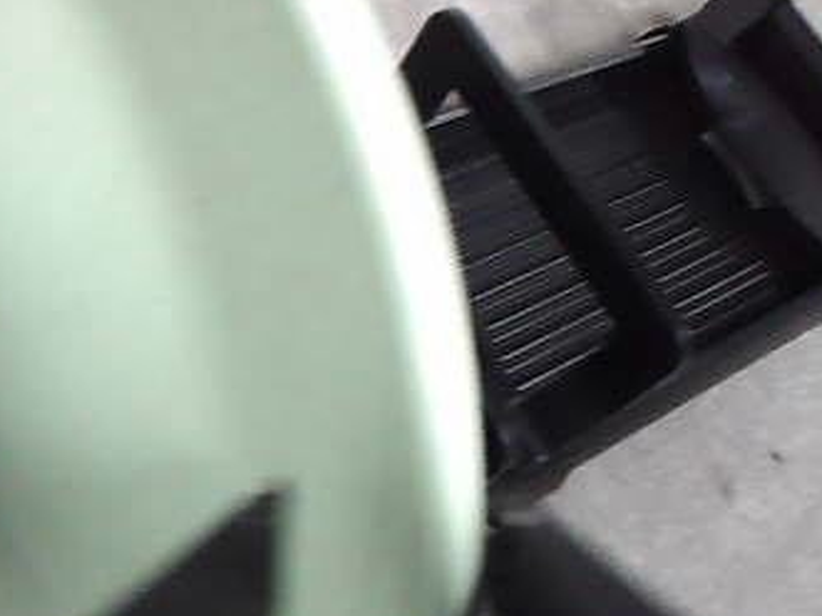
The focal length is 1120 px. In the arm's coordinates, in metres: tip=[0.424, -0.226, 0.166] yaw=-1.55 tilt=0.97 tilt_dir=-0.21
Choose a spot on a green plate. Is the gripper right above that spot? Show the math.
Green plate: pixel (48, 192)
Spot straight below the gripper: (388, 520)
Offset right in the picture ≈ -0.046 m
Offset up in the picture ≈ 0.064 m
Picture right, in the arm's axes = (cos(yaw), sin(yaw)) = (cos(-1.55), sin(-1.55)) = (0.021, -1.000)
Picture up, in the arm's axes = (-sin(yaw), cos(yaw)) = (1.000, 0.021)
Move = offset right × picture right + offset up × picture up = -0.046 × (0.021, -1.000) + 0.064 × (1.000, 0.021) = (0.063, 0.047) m
Goal = tip + move = (0.424, -0.226) + (0.063, 0.047) = (0.487, -0.179) m
Length of the move = √(0.063² + 0.047²) = 0.079 m
Lined up (within 0.02 m)? 0.079 ≥ 0.02, so no
